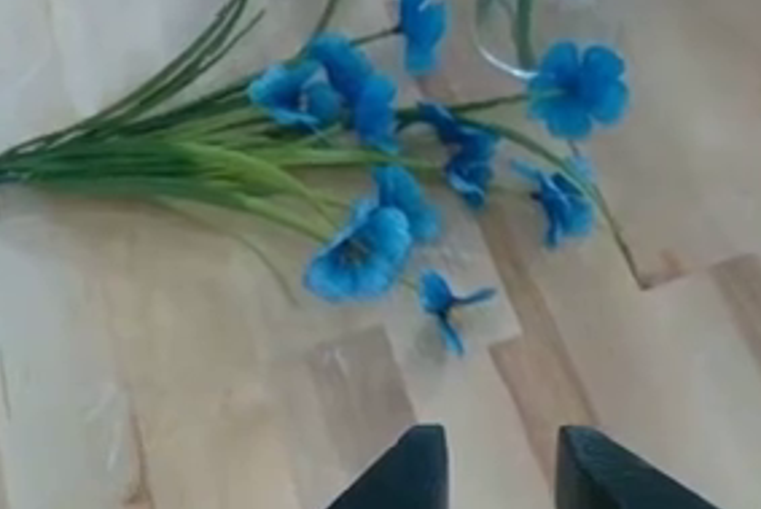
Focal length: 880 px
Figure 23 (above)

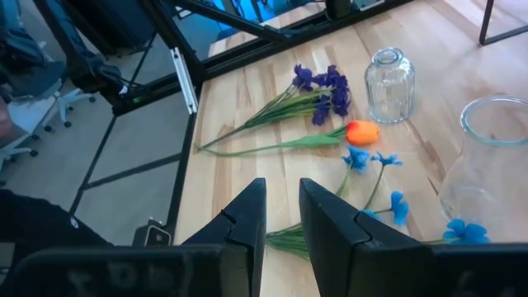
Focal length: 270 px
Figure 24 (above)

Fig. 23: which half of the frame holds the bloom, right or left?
Right
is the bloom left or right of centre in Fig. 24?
Right
